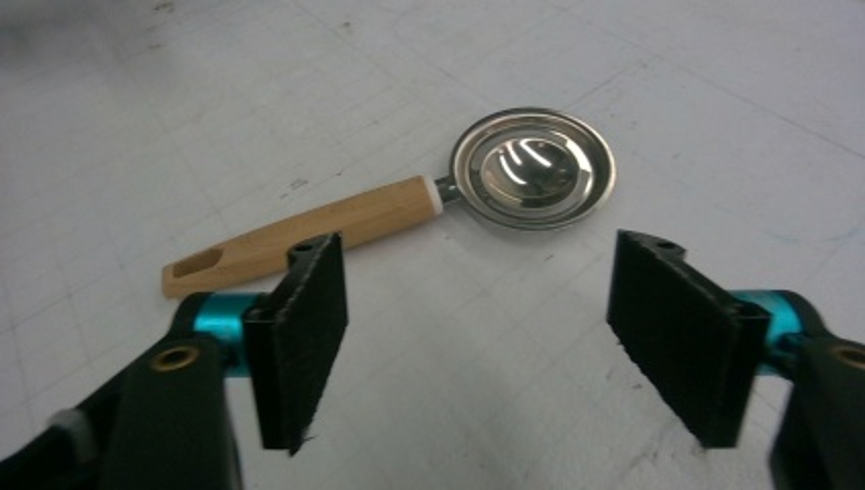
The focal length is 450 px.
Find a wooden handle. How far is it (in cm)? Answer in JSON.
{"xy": [400, 205], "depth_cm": 18.5}
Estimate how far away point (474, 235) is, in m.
0.195
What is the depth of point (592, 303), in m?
0.171
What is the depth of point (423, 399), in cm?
15.6
